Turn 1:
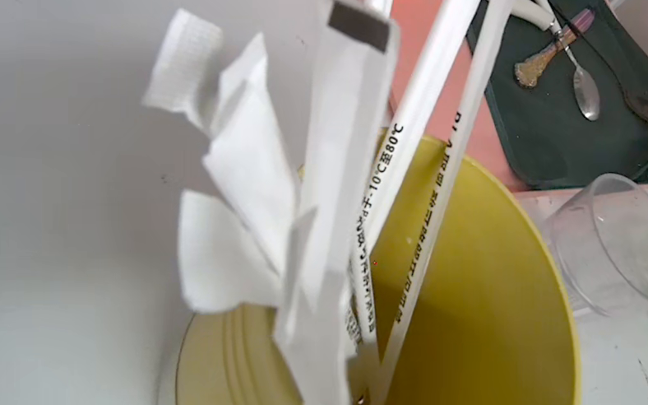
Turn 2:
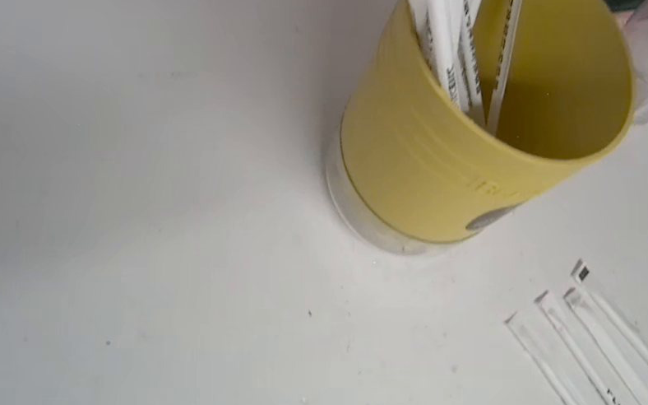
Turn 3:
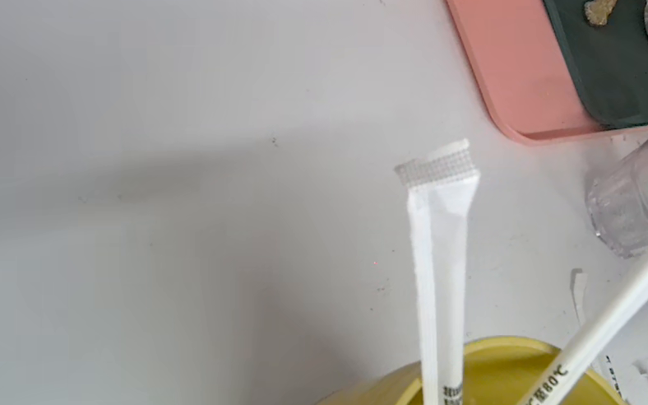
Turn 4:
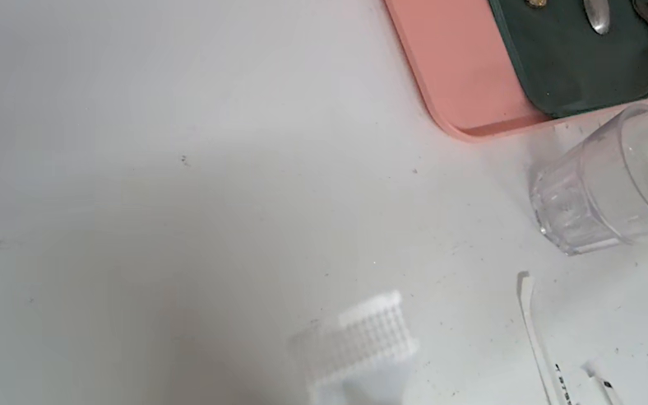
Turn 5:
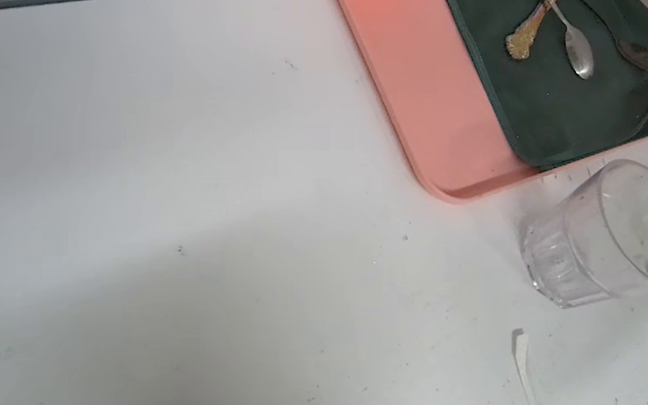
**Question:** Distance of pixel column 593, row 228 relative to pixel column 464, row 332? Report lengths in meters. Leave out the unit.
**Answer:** 0.106

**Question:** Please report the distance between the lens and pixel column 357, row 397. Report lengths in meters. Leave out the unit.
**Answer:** 0.336

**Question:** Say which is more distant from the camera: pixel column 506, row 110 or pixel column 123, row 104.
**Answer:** pixel column 506, row 110

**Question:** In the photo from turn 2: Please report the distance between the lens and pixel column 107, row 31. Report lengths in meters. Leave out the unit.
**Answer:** 0.358

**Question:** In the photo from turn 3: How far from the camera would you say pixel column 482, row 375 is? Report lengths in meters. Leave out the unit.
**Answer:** 0.195

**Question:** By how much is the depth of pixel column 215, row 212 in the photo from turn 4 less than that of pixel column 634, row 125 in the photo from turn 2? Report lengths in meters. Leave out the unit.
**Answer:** 0.136

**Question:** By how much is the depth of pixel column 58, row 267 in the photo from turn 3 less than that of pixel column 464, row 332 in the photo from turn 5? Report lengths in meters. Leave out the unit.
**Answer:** 0.086

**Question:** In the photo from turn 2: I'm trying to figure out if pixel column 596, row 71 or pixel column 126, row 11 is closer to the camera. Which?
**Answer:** pixel column 596, row 71

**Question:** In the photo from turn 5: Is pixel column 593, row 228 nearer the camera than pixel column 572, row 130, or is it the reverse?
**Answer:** pixel column 593, row 228

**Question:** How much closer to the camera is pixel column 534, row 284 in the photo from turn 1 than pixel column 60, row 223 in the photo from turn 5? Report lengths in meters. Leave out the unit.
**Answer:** 0.108

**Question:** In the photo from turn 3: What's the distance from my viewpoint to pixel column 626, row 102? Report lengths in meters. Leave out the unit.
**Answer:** 0.469

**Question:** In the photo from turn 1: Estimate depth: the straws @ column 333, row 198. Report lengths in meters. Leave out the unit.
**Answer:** 0.099

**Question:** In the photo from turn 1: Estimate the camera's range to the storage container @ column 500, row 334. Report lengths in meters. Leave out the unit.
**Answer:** 0.218

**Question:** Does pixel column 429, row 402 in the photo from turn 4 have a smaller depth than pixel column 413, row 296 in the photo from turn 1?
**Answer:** no

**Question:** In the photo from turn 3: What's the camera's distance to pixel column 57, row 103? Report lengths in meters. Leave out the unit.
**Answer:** 0.316

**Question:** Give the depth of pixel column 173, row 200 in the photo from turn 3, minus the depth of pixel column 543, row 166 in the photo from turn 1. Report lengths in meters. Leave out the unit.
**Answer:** -0.145

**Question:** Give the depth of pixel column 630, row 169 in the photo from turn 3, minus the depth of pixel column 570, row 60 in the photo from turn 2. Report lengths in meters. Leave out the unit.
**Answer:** 0.103

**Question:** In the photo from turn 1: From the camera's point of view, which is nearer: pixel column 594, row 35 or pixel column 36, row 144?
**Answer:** pixel column 36, row 144

